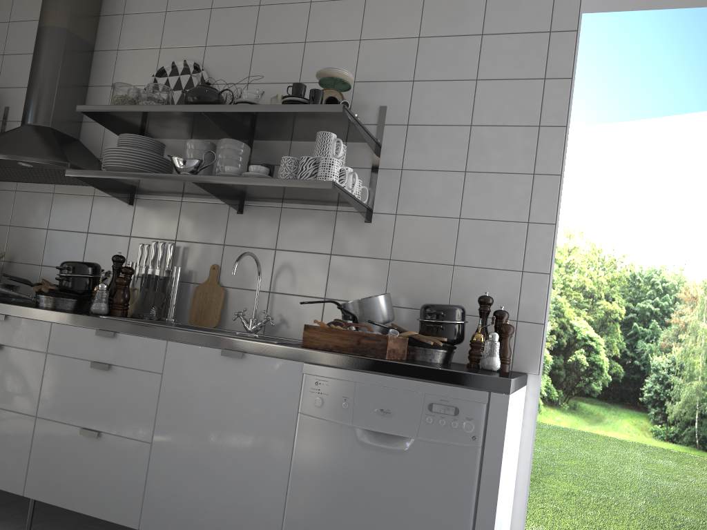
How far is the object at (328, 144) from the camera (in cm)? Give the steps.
Opposite edges: (315, 143), (345, 147)
Real size ~ 11.6 cm
Apparent size = sqrt((345 - 315)**2 + (147 - 143)**2) = 30 px
Focal length ~ 610 px
Depth = focal length * real size / apparent size = 610 * 11.6 / 30 = 235.9 cm
